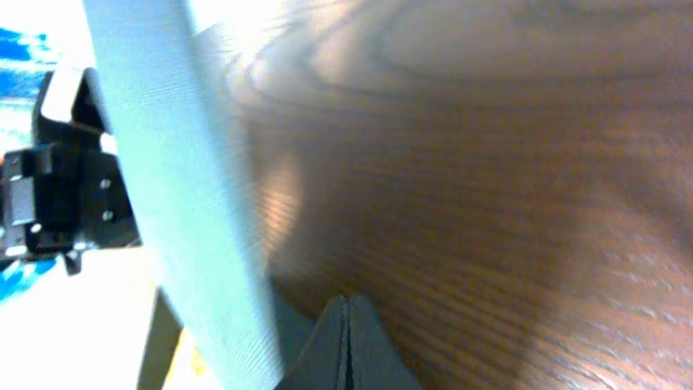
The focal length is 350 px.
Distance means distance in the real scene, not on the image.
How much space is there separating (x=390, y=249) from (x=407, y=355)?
0.178 ft

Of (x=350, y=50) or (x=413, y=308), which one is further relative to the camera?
(x=350, y=50)

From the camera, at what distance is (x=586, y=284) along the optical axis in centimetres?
12.5

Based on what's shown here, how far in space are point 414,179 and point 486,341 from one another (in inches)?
3.36

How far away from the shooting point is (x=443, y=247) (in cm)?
17.1

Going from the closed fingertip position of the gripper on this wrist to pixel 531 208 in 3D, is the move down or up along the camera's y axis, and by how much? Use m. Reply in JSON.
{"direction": "up", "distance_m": 0.029}

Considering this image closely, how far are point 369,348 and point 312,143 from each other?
0.701 ft

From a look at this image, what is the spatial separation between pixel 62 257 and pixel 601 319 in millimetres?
285

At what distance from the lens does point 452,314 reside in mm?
162

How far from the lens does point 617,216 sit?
12.2cm

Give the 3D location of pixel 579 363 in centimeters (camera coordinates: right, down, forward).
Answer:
(8.4, 6.0, 12.3)

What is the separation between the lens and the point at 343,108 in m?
0.246

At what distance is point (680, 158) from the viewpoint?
4.42 inches

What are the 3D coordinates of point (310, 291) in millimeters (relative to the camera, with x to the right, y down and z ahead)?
(-23, 68, 241)

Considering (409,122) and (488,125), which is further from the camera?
(409,122)

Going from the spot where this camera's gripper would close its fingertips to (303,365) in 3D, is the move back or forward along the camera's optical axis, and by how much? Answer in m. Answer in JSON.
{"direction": "back", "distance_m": 0.033}

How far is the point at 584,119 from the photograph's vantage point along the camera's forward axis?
13.5 centimetres

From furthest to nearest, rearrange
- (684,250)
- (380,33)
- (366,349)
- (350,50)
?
(350,50) > (380,33) > (684,250) > (366,349)

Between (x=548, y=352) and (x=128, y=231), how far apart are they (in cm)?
23.2

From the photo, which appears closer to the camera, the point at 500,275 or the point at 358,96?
the point at 500,275

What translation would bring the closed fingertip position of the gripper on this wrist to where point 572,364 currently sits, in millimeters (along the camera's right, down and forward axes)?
(83, 27, 30)

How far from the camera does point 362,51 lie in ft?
0.792

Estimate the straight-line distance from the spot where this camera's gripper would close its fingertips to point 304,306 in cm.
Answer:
15.6

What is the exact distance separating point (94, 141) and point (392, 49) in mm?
213

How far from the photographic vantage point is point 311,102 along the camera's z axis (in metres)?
0.279

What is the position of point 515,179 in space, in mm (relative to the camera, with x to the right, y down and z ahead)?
(74, -6, 150)

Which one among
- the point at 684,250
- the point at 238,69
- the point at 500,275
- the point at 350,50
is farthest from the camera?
the point at 238,69
